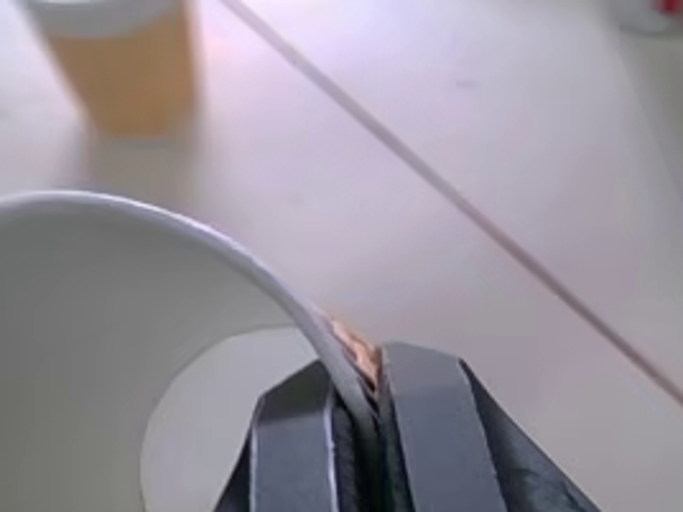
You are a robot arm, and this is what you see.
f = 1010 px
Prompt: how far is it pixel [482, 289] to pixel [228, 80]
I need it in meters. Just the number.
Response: 0.158

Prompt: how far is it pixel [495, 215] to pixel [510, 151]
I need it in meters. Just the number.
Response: 0.036

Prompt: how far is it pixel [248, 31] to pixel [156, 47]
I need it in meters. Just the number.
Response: 0.081

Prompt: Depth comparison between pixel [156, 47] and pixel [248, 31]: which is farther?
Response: pixel [248, 31]

